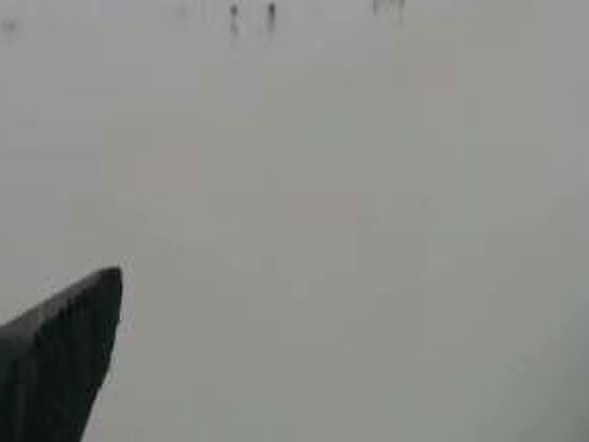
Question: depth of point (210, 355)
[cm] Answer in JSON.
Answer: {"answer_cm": 55.6}

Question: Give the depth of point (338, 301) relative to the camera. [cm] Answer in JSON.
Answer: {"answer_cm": 54.2}

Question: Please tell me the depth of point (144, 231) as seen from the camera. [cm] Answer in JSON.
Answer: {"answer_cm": 56.1}

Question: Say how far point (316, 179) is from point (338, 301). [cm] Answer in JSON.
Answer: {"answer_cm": 7.8}

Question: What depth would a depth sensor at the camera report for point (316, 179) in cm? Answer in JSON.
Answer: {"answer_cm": 54.2}

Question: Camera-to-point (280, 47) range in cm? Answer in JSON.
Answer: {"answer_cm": 54.3}

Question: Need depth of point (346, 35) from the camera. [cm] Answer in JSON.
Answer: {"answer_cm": 53.6}

